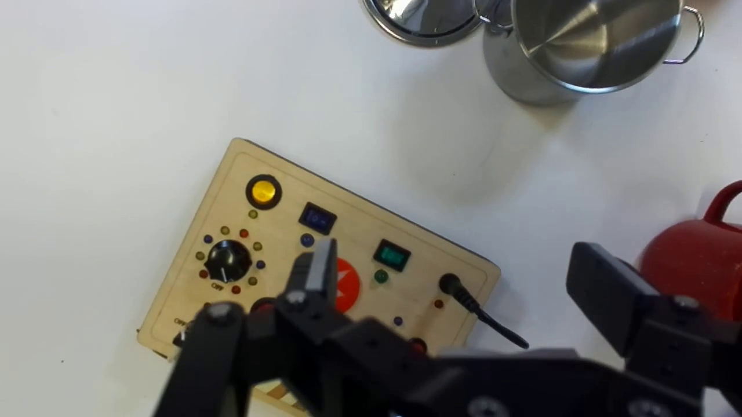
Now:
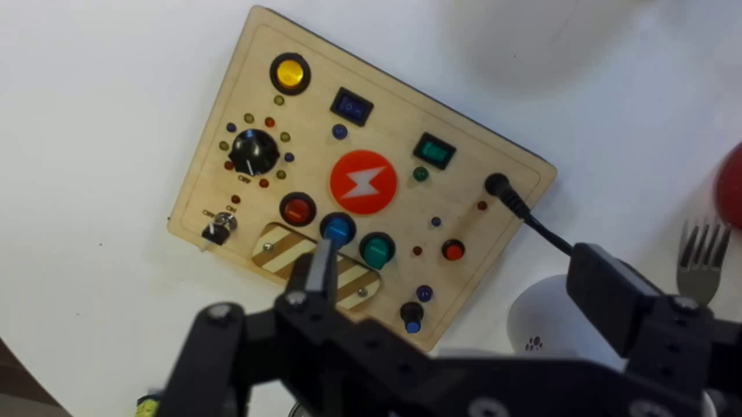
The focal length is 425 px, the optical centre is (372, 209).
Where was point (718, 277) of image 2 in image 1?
hidden
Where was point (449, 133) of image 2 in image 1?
[404, 239]
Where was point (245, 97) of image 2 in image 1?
[222, 212]
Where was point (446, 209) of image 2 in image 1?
[406, 308]
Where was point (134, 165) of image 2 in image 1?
[109, 278]
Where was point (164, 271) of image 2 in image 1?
[125, 388]
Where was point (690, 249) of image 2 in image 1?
hidden
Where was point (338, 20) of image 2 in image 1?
[306, 149]
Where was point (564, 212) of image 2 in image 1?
[514, 312]
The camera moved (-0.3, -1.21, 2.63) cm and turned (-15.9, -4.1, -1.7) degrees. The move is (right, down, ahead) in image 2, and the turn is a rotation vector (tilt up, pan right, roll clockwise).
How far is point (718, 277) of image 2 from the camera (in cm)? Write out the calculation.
Same point in image 1: hidden, so can't triangulate
Depth ≈ 28.5 cm
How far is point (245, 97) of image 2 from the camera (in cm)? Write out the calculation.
Same point in image 1: (222, 212)
Lens distortion: small
Without the rotation = (222, 212) rotated by (15.9, 4.1, 1.7) degrees = (252, 88)
Disparity in y = 88 - 97 = -9 px, too small to triangulate
Depth ≈ 23.8 cm
